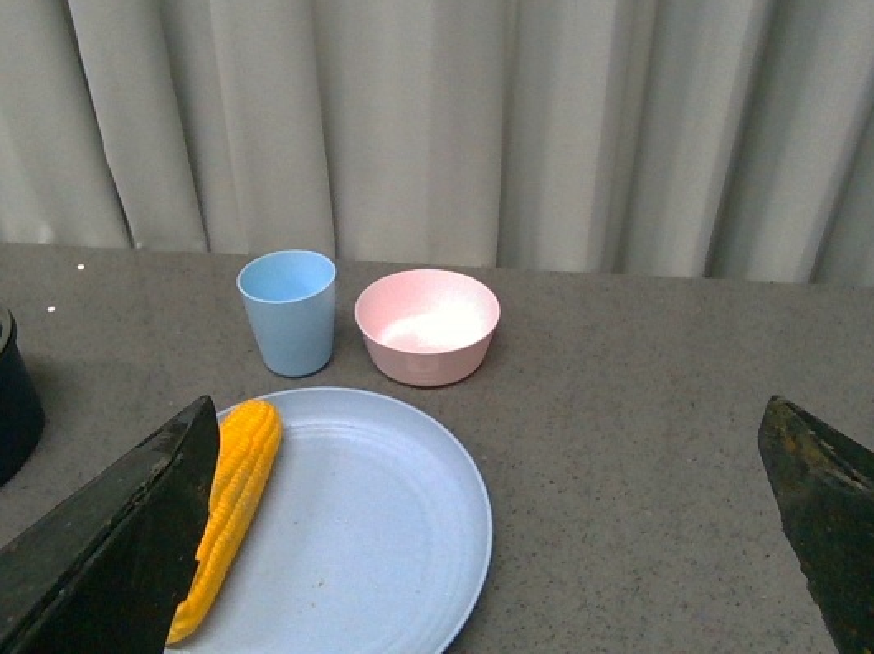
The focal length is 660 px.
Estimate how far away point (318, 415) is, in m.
0.481
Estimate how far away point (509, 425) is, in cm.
49.3
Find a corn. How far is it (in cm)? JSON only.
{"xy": [250, 431], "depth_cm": 42.8}
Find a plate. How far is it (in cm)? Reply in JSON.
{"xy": [364, 555], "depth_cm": 39.3}
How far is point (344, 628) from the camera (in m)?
0.355
